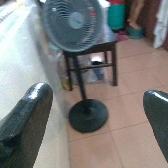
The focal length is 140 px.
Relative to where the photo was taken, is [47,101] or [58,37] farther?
[58,37]

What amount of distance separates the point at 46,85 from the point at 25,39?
1.587ft

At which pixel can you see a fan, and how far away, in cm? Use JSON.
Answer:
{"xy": [72, 22], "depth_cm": 54.4}

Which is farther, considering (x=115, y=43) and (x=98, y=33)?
(x=115, y=43)

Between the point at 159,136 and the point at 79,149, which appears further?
the point at 79,149

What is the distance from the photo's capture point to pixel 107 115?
95.7cm

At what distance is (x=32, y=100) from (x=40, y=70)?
22.51 inches

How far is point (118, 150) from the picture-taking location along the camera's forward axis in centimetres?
81.1

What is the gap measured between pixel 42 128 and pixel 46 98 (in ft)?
0.059

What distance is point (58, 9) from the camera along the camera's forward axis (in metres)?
0.535

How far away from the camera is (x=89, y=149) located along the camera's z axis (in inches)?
33.00

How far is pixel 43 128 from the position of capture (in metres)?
0.089

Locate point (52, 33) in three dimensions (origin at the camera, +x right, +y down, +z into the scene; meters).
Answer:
(-0.121, -0.192, 0.550)

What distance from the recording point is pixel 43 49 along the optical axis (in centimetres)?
76.2

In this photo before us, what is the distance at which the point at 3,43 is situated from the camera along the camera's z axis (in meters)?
0.346

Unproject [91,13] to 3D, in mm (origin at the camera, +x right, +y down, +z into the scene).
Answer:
(30, -278, 563)

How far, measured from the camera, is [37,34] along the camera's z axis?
70.5 cm

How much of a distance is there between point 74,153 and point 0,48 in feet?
2.335
